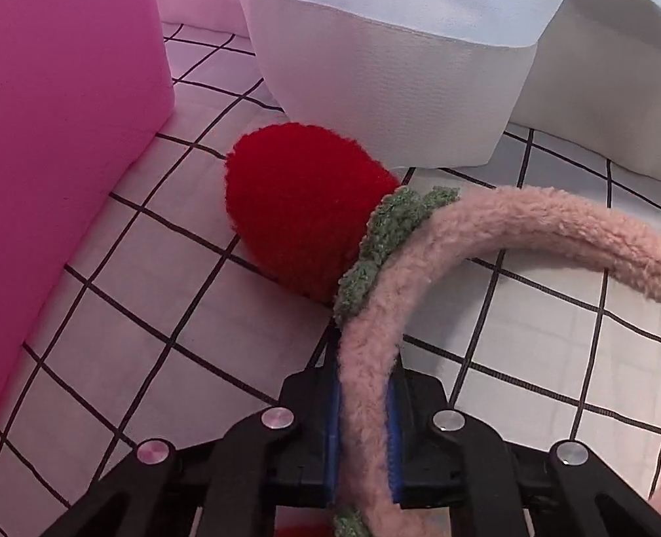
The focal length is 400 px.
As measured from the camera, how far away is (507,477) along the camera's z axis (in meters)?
0.06

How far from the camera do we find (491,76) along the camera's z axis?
4.82 inches

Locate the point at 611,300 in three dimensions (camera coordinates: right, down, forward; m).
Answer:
(0.114, 0.015, 0.135)

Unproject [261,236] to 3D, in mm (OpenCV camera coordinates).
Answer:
(-21, -10, 122)

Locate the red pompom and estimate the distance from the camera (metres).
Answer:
[303,209], 0.116 metres

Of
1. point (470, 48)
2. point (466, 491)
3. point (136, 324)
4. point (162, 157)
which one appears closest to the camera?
point (466, 491)

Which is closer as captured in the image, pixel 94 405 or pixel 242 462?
pixel 242 462

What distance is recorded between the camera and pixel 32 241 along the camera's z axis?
0.12 meters

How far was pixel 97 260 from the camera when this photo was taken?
0.15 m

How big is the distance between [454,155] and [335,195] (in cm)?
7.0

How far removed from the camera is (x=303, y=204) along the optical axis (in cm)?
11.6

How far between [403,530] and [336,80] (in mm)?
147

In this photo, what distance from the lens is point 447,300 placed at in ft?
0.45

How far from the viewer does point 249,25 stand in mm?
154

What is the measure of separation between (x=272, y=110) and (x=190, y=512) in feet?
0.56

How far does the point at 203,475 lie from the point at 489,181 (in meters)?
0.15

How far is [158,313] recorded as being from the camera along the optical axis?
0.14m

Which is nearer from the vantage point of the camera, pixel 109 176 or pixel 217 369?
pixel 217 369
